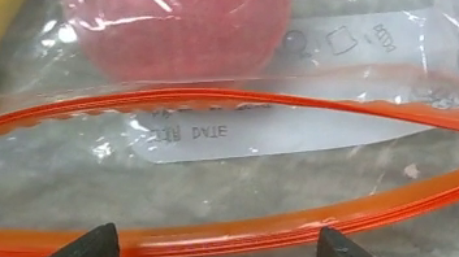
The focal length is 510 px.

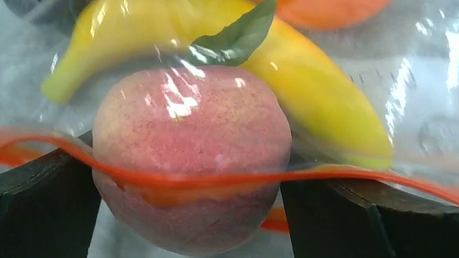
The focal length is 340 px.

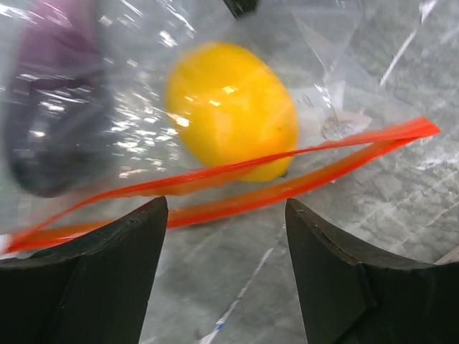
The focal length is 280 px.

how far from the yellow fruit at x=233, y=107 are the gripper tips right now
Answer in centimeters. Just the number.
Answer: 5.1
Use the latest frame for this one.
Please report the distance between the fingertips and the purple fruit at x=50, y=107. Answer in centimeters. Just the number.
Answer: 12.9
